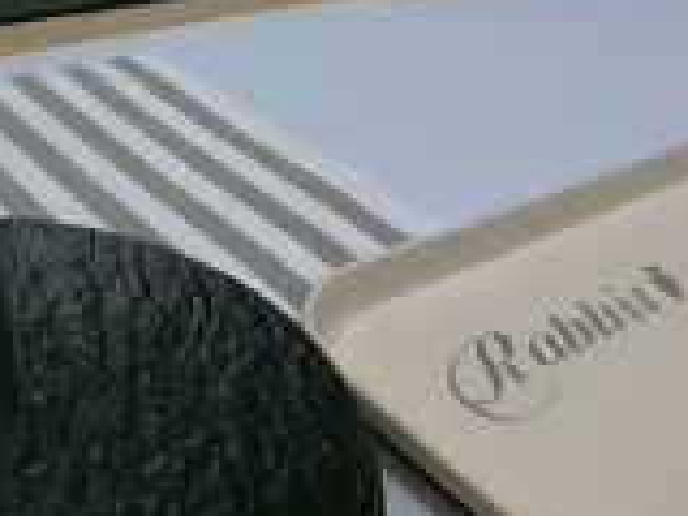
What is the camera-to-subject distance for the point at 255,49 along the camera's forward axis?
18.87 inches

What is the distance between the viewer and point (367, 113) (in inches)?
16.26

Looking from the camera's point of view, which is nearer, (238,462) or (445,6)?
(238,462)

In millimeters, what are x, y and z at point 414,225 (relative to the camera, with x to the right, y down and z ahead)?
(25, -11, 326)

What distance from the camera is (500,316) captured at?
0.908 ft

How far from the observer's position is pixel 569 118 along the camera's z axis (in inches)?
16.88

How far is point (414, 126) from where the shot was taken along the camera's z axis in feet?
1.325

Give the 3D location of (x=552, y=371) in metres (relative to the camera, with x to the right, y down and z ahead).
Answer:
(0.058, 0.031, 0.255)

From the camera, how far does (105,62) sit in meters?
0.445

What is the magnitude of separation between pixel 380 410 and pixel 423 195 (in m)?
0.140

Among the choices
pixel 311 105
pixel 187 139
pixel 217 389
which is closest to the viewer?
pixel 217 389

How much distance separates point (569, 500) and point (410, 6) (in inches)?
16.53

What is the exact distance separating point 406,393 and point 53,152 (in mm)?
182

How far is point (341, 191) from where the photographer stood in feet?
1.130

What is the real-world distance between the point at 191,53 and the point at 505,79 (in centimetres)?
15.7

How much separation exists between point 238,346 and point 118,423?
1.33 inches

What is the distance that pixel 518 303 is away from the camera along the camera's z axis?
284 mm

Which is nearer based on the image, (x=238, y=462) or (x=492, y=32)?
(x=238, y=462)

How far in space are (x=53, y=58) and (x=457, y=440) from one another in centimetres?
30.2

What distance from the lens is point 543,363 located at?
0.848 ft

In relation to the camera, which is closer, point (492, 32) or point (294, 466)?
point (294, 466)

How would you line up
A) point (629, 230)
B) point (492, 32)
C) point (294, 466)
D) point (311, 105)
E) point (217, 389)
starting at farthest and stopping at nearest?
point (492, 32) > point (311, 105) > point (629, 230) > point (217, 389) > point (294, 466)

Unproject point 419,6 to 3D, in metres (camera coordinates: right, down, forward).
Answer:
(0.048, -0.156, 0.578)
